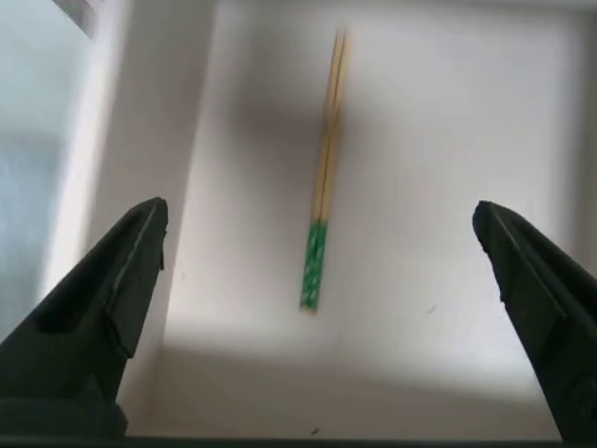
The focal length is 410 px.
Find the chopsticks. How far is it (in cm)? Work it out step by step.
Pixel: (321, 187)
Opposite edges: (307, 310), (345, 29)
Size in the image = sqrt((345 - 307)^2 + (310 - 29)^2) = 284 px
Actual size ≈ 23.6 cm
Distance from the camera = focal length * actual size / size in the image = 410 * 23.6 / 284 = 34.1 cm
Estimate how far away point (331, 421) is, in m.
0.319
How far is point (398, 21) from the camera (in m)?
0.342
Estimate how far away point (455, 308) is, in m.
0.314
